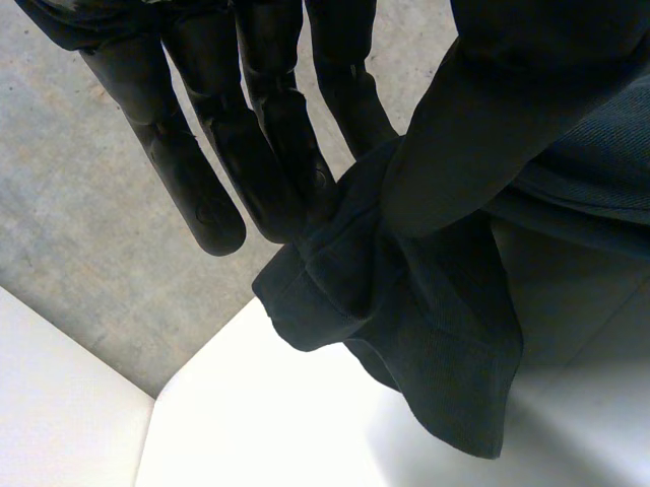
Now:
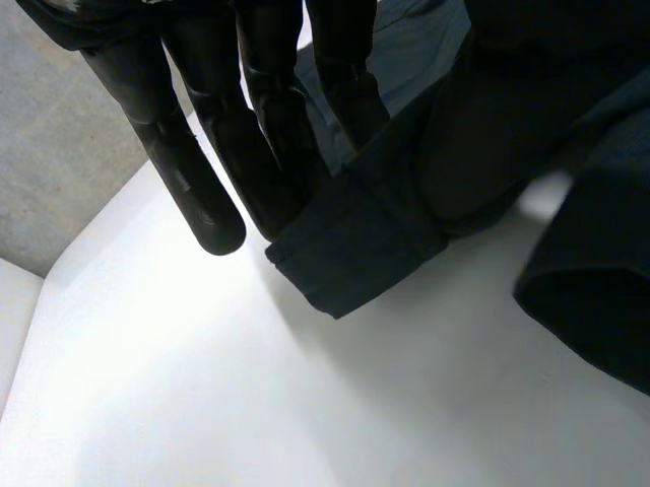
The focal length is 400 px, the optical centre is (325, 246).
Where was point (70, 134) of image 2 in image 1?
[192, 289]
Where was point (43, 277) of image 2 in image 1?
[155, 397]
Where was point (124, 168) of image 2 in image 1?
[225, 314]
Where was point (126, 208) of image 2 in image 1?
[226, 347]
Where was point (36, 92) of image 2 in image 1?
[176, 262]
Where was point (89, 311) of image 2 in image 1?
[197, 431]
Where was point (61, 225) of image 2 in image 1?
[173, 356]
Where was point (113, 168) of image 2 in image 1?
[217, 314]
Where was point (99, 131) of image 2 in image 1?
[211, 287]
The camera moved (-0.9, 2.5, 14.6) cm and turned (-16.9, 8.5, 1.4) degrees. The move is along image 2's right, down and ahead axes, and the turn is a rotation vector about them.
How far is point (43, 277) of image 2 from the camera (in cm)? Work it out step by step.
Same point in image 1: (155, 397)
Lens distortion: small
Without the rotation = (155, 397) rotated by (16.9, -8.5, -1.4) degrees = (97, 283)
Parallax in x = 97 - 43 = 54 px
Pixels from centre = 97 - 325 = -228 px
Depth = (focal length * move right - pixels from centre * move ahead) / parallax = (400 * (-0.9) - (-228) * 14.6) / 54 = (-360 - (-3328.8)) / 54 = 2968.8 / 54 = 55.0 cm
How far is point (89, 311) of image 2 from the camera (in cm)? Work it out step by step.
Same point in image 1: (197, 431)
Lens distortion: small
Without the rotation = (197, 431) rotated by (16.9, -8.5, -1.4) degrees = (146, 311)
Parallax in x = 146 - 89 = 57 px
Pixels from centre = 146 - 325 = -179 px
Depth = (focal length * move right - pixels from centre * move ahead) / parallax = (400 * (-0.9) - (-179) * 14.6) / 57 = (-360 - (-2613.4)) / 57 = 2253.4 / 57 = 39.5 cm
